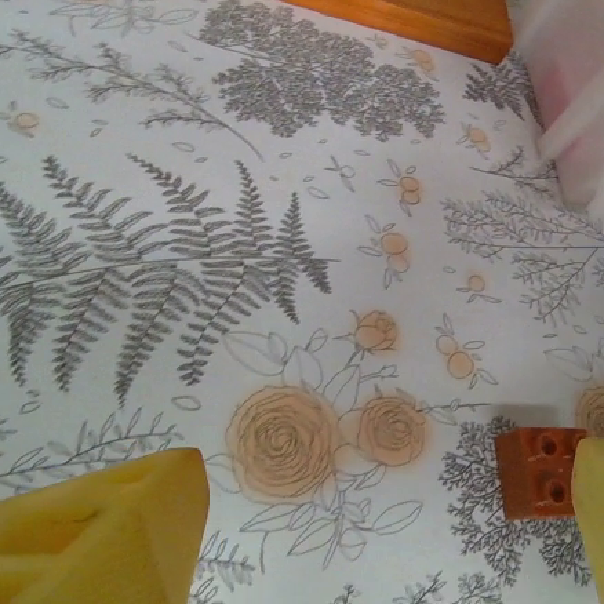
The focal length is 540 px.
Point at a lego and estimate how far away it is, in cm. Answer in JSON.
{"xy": [538, 469], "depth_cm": 19.7}
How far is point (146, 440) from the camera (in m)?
0.174
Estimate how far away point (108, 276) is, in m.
0.194
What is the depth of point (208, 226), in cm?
21.6
